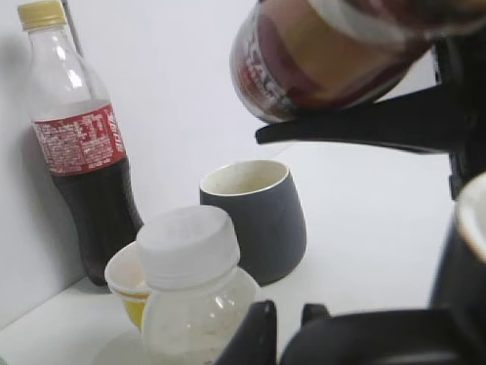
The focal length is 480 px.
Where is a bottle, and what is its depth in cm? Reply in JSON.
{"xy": [72, 115], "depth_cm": 37.6}
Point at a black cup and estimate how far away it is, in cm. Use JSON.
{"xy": [273, 195], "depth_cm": 37.9}
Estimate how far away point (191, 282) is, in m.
0.187
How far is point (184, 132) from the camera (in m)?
0.556
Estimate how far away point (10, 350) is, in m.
0.373
